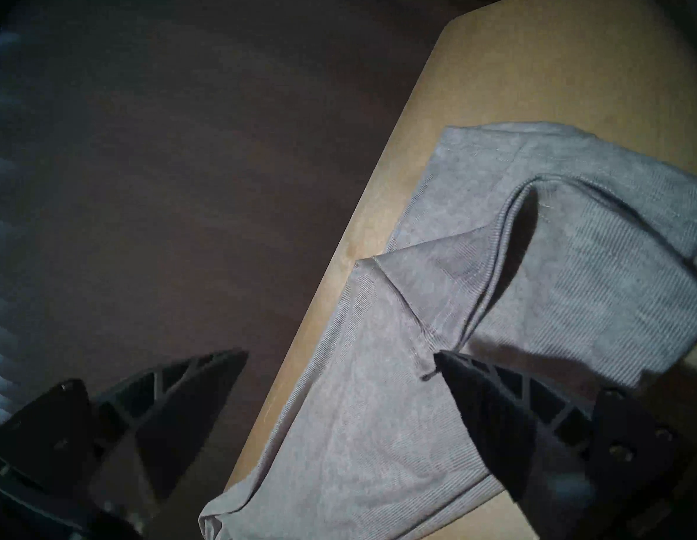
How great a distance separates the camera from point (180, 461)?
0.219 ft

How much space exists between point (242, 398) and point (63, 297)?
2.853ft

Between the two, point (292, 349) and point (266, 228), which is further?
point (266, 228)

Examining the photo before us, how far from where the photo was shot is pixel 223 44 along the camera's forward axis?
638 mm

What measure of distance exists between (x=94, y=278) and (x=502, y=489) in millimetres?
1232

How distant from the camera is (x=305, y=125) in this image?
0.78 metres

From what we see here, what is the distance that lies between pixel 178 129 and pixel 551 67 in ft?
2.83

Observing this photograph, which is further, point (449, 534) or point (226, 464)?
point (226, 464)

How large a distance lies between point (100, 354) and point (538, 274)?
58.68 inches

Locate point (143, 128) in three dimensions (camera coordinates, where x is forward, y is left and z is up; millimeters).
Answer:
(696, 568, 393)

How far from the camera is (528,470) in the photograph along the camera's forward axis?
5.8 centimetres

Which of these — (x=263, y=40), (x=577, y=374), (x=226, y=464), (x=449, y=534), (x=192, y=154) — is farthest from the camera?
(x=226, y=464)

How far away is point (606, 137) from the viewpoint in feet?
0.39

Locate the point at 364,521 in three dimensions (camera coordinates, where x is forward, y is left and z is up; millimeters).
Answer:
(178, -12, -178)

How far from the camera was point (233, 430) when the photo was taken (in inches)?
55.45

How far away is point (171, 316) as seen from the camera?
1.00 metres

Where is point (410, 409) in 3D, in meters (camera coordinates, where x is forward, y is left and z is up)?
(0.173, -0.039, -0.087)

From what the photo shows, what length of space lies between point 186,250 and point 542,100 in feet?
3.22

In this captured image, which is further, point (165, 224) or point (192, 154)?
point (165, 224)

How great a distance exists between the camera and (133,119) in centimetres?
67.8

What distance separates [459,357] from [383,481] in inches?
5.60

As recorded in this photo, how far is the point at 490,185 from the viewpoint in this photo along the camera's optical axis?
18.2 centimetres

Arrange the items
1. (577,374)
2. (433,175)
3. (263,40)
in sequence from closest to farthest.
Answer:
(577,374) < (433,175) < (263,40)
